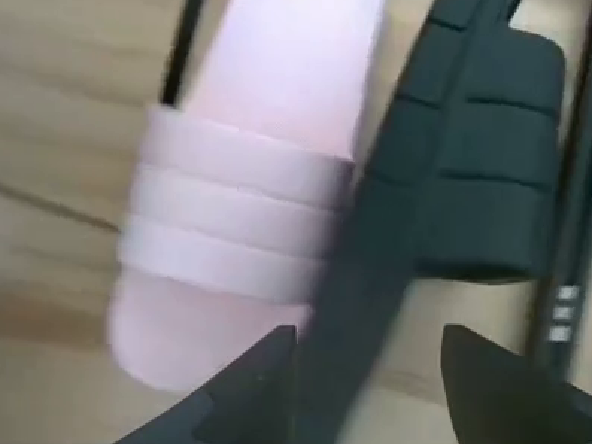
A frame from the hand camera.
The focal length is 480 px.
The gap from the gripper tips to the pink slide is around 12.1 centimetres.
